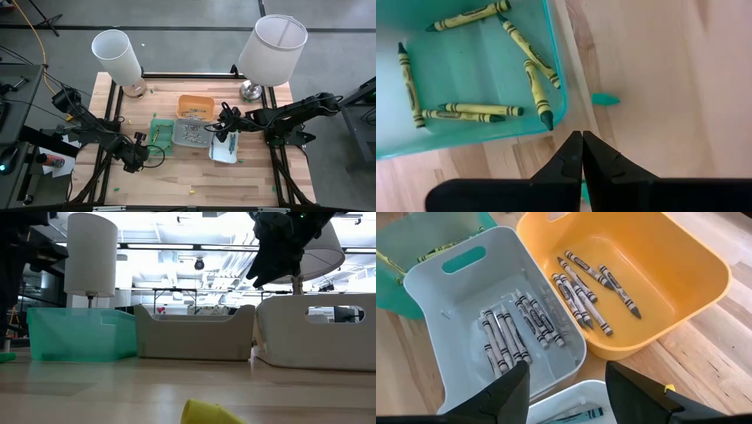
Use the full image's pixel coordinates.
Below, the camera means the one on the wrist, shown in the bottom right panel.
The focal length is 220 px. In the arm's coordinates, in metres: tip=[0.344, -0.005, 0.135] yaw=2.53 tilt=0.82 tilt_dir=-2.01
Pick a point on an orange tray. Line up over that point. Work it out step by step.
Orange tray: pixel (707, 286)
Where the gripper would land: (582, 399)
Error right in the image: about 0.127 m
Error up in the image: about 0.099 m
Image right, in the arm's axes = (cos(yaw), sin(yaw)) = (cos(2.53), sin(2.53)) = (-0.819, 0.574)
Image up, in the arm's axes = (-sin(yaw), cos(yaw)) = (-0.574, -0.819)
Move = error right * image right + error up * image up = 0.127 * (-0.819, 0.574) + 0.099 * (-0.574, -0.819) = (-0.161, -0.008) m
New position = tip + move = (0.344, -0.005) + (-0.161, -0.008) = (0.183, -0.013) m
Length of the move = sqrt((-0.161)^2 + (-0.008)^2) = 0.161 m
Lined up before moving (within 0.02 m)? 0.161 >= 0.02, so no
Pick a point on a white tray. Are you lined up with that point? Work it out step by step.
White tray: pixel (563, 403)
Where the gripper would land: (582, 399)
Error right in the image: about -0.018 m
Error up in the image: about -0.003 m
Image right, in the arm's axes = (cos(yaw), sin(yaw)) = (cos(2.53), sin(2.53)) = (-0.819, 0.574)
Image up, in the arm's axes = (-sin(yaw), cos(yaw)) = (-0.574, -0.819)
Move = error right * image right + error up * image up = -0.018 * (-0.819, 0.574) + (-0.003) * (-0.574, -0.819) = (0.016, -0.008) m
New position = tip + move = (0.344, -0.005) + (0.016, -0.008) = (0.360, -0.013) m
Length of the move = sqrt(0.016^2 + (-0.008)^2) = 0.018 m
Lined up (within 0.02 m)? 0.018 < 0.02, so yes
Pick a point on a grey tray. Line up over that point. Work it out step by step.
Grey tray: pixel (427, 292)
Where the gripper would land: (582, 399)
Error right in the image: about -0.177 m
Error up in the image: about 0.126 m
Image right, in the arm's axes = (cos(yaw), sin(yaw)) = (cos(2.53), sin(2.53)) = (-0.819, 0.574)
Image up, in the arm's axes = (-sin(yaw), cos(yaw)) = (-0.574, -0.819)
Move = error right * image right + error up * image up = -0.177 * (-0.819, 0.574) + 0.126 * (-0.574, -0.819) = (0.073, -0.205) m
New position = tip + move = (0.344, -0.005) + (0.073, -0.205) = (0.417, -0.210) m
Length of the move = sqrt(0.073^2 + (-0.205)^2) = 0.218 m
Lined up before moving (within 0.02 m)? 0.218 >= 0.02, so no
